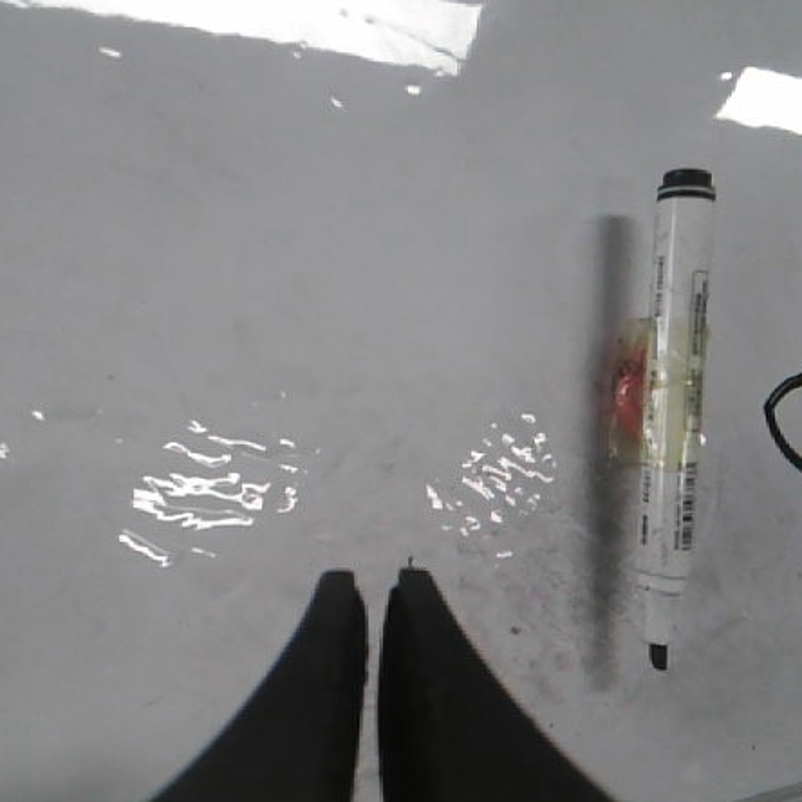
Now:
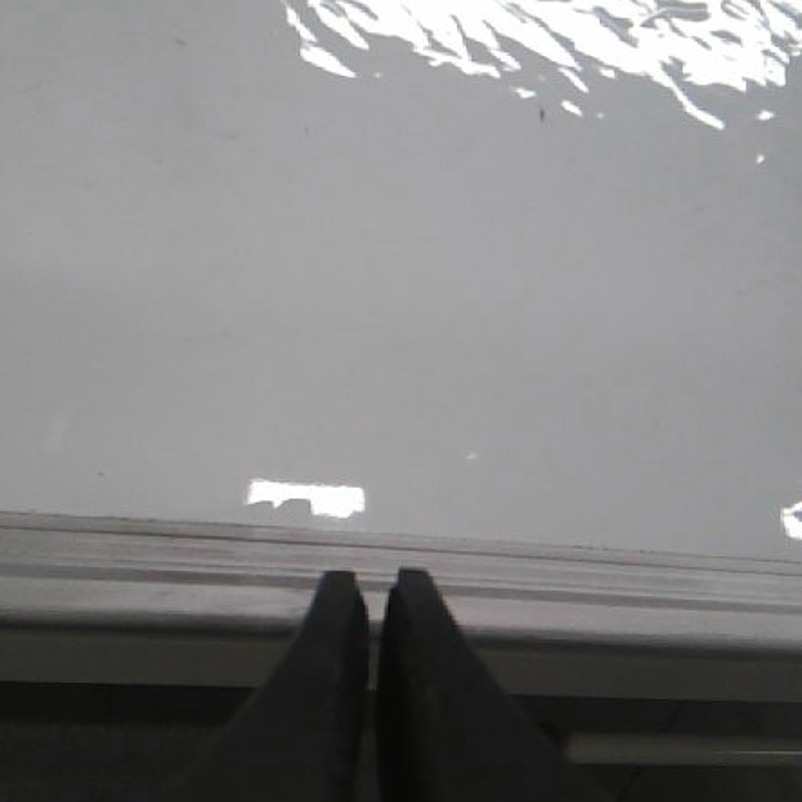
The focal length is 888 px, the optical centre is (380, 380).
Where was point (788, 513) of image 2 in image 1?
out of view
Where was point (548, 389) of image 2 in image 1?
out of view
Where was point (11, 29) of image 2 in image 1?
out of view
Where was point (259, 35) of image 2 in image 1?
out of view
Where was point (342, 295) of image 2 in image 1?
out of view
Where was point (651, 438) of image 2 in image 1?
out of view
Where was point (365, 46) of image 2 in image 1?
out of view
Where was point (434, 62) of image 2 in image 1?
out of view
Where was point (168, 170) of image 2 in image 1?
out of view
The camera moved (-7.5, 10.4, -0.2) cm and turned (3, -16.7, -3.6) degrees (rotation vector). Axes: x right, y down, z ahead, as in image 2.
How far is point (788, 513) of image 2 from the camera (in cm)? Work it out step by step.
Same point in image 1: out of view, so can't triangulate
Depth by eye ≈ 20.6 cm
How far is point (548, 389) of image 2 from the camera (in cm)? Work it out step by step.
Same point in image 1: out of view, so can't triangulate
Depth by eye ≈ 19.5 cm
